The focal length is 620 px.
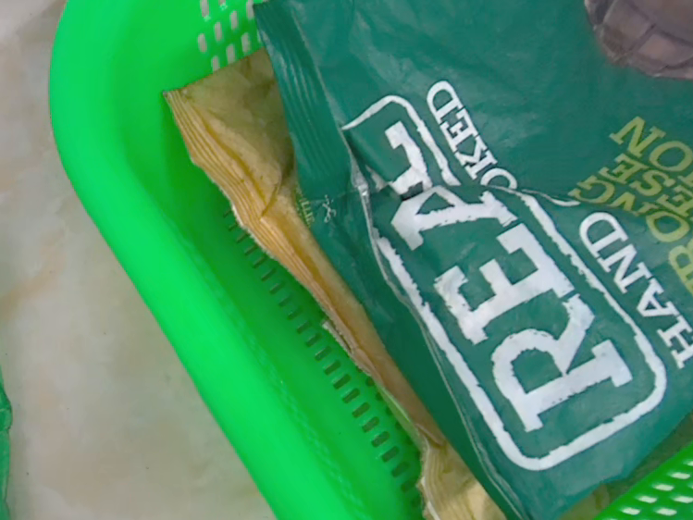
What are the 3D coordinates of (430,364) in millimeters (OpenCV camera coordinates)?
(25, 32, 212)

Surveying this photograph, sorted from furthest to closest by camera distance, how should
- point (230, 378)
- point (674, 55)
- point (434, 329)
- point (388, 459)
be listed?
point (674, 55), point (388, 459), point (434, 329), point (230, 378)

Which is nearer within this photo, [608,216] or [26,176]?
[608,216]

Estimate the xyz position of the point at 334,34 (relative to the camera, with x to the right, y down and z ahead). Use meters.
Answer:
(-0.007, -0.070, 0.230)

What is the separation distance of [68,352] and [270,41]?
0.14m

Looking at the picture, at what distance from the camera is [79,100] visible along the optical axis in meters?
0.18

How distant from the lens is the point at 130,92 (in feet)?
0.66

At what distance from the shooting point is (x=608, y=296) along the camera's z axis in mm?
216

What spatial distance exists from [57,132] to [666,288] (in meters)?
0.19

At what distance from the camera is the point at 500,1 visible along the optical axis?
263 mm

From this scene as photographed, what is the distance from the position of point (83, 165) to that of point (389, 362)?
0.389ft

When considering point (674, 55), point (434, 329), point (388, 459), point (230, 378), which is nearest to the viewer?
point (230, 378)

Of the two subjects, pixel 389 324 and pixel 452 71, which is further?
pixel 452 71

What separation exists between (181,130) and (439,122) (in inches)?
3.46

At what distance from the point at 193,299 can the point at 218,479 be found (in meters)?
0.10

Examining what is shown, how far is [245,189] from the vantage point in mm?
226

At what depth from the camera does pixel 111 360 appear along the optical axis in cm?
24.2

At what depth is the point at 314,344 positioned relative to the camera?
0.25m

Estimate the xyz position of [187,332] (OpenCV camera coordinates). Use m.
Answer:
(-0.042, 0.018, 0.159)

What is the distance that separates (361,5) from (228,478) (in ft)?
0.56

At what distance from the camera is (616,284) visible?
21.7 centimetres

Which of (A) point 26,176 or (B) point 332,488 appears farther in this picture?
(A) point 26,176

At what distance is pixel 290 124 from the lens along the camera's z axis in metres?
0.22
